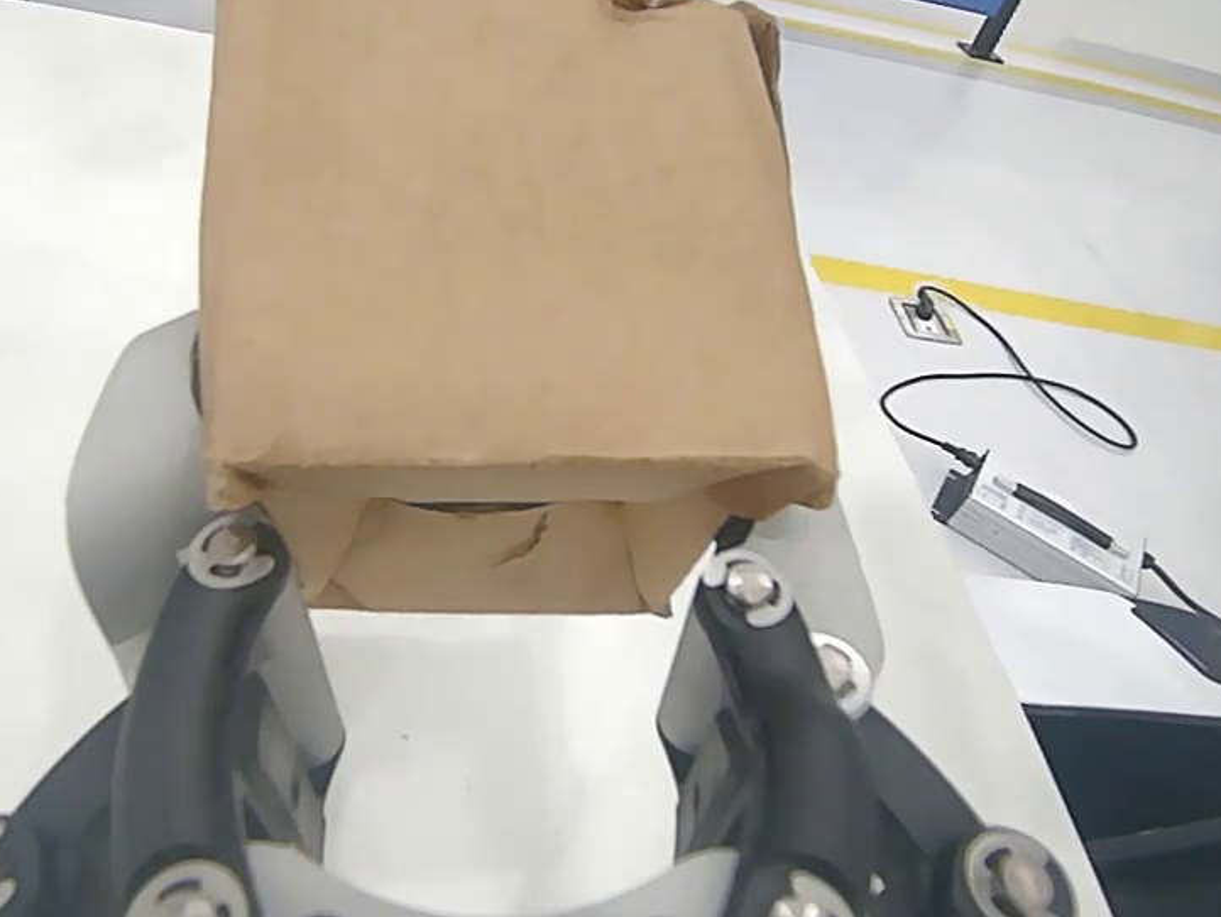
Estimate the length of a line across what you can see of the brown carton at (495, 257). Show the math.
Physical span: about 7.3 cm
Edges: (202, 257), (799, 257)
Span in pixels = 799 - 202 = 597 px
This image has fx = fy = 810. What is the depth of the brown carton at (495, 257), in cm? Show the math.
Depth = focal length * physical span / span in pixels = 810 * 7.3 / 597 = 9.9 cm
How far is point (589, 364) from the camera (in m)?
0.090
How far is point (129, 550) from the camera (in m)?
0.090
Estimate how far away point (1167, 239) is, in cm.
209.4
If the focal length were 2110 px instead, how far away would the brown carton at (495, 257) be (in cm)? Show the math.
Depth = focal length * physical span / span in pixels = 2110 * 7.3 / 597 = 25.8 cm
